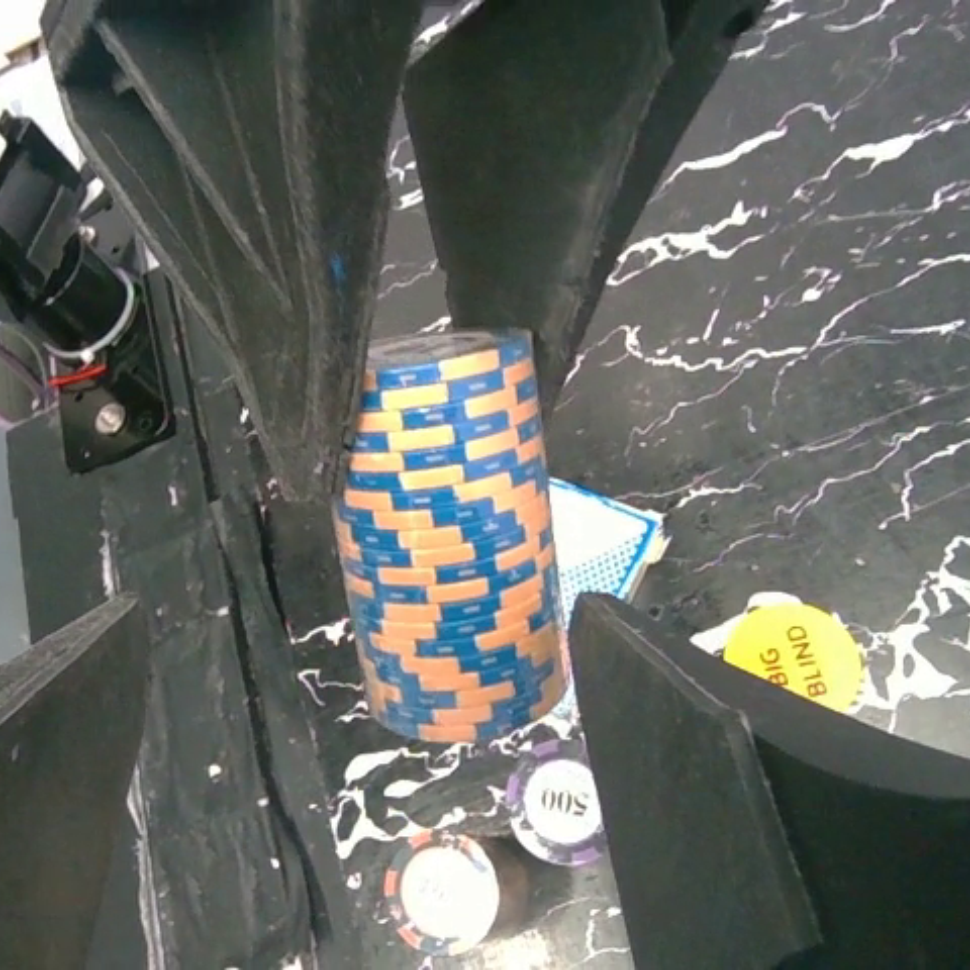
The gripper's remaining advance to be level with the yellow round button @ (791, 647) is 8.8 cm.
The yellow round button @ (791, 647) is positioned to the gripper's right.
